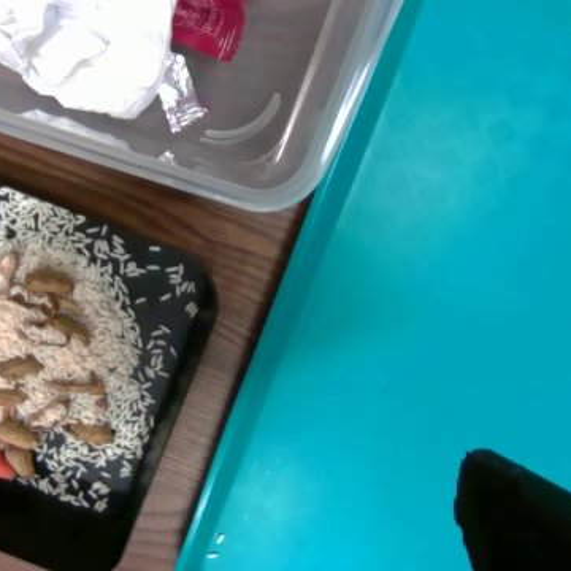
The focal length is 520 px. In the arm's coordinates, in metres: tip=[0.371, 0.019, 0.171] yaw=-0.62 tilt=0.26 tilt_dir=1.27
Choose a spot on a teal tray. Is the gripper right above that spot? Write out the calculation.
Teal tray: at (495, 316)
Spot straight below the gripper: (241, 282)
Error right in the picture ≈ 0.129 m
Error up in the picture ≈ -0.014 m
Picture right, in the arm's axes = (cos(yaw), sin(yaw)) = (cos(-0.62), sin(-0.62)) = (0.814, -0.581)
Picture up, in the arm's axes = (-sin(yaw), cos(yaw)) = (0.581, 0.814)
Move = error right × picture right + error up × picture up = 0.129 × (0.814, -0.581) + (-0.014) × (0.581, 0.814) = (0.097, -0.086) m
Goal = tip + move = (0.371, 0.019) + (0.097, -0.086) = (0.468, -0.067) m
Length of the move = √(0.097² + (-0.086)²) = 0.130 m
Lined up (within 0.02 m)? 0.130 ≥ 0.02, so no
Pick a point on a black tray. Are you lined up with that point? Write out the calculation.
Black tray: at (62, 536)
Spot straight below the gripper: (241, 282)
Error right in the picture ≈ -0.099 m
Error up in the picture ≈ -0.149 m
Picture right, in the arm's axes = (cos(yaw), sin(yaw)) = (cos(-0.62), sin(-0.62)) = (0.814, -0.581)
Picture up, in the arm's axes = (-sin(yaw), cos(yaw)) = (0.581, 0.814)
Move = error right × picture right + error up × picture up = -0.099 × (0.814, -0.581) + (-0.149) × (0.581, 0.814) = (-0.167, -0.064) m
Goal = tip + move = (0.371, 0.019) + (-0.167, -0.064) = (0.204, -0.045) m
Length of the move = √((-0.167)² + (-0.064)²) = 0.179 m
Lined up (within 0.02 m)? 0.179 ≥ 0.02, so no
